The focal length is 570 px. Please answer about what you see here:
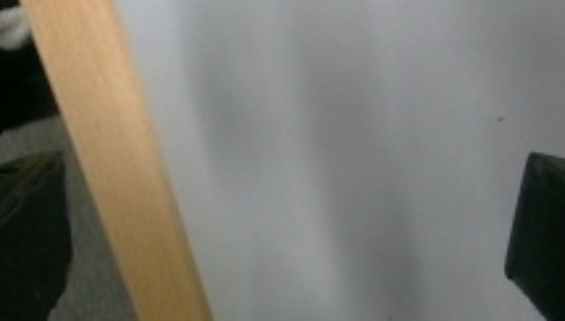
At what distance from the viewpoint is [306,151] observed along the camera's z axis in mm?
154

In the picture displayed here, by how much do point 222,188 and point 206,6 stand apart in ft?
0.162

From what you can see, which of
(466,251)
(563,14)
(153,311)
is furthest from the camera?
(153,311)

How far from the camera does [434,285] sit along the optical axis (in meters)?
0.165

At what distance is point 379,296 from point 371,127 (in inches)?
1.97

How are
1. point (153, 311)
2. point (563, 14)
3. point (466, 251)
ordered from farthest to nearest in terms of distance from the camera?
point (153, 311), point (466, 251), point (563, 14)

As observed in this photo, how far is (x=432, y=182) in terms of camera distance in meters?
0.155

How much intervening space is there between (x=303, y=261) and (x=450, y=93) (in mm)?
61

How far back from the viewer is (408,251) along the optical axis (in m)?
0.162

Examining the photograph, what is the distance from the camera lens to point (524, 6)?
0.457 ft

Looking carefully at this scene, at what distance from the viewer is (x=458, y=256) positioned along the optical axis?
161 millimetres

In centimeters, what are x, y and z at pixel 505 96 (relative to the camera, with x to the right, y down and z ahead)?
(5.5, -1.6, 14.7)

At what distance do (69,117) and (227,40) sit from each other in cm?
6.2

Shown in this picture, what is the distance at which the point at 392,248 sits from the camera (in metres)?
0.162

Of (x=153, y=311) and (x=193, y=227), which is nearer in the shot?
(x=193, y=227)

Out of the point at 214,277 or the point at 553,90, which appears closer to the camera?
the point at 553,90

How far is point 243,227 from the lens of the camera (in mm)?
163

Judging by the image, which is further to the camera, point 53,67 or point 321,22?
point 53,67

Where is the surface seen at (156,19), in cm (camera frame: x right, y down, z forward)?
(-3.3, -3.6, 14.5)

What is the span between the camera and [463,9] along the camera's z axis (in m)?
0.140

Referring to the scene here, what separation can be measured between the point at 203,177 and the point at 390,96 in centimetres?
5.5

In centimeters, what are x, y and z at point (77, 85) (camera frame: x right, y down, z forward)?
(-6.3, -2.3, 17.0)

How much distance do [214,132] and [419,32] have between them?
0.191 feet
